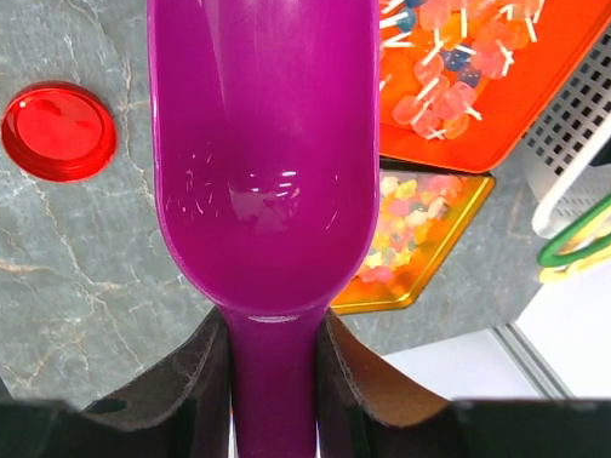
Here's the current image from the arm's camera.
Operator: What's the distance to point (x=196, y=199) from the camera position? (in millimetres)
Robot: 121
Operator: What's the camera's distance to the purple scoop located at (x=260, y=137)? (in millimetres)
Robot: 120
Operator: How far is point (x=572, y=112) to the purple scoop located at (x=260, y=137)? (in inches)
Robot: 12.5
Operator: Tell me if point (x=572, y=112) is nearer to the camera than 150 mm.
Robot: no
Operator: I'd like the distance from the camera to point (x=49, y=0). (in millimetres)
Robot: 242
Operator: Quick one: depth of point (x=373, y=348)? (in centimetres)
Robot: 65.0
